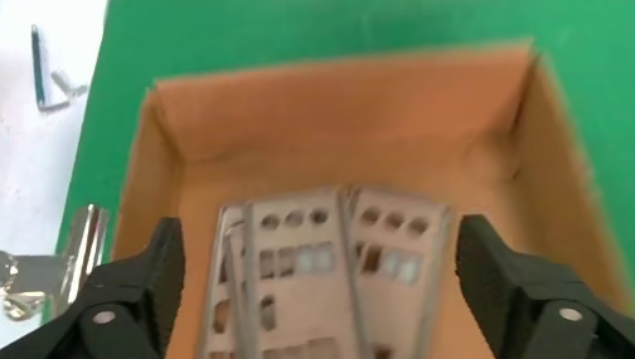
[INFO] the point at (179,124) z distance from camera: 29 cm.
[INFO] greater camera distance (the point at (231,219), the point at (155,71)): The point at (155,71).
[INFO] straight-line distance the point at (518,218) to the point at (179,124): 18 cm.
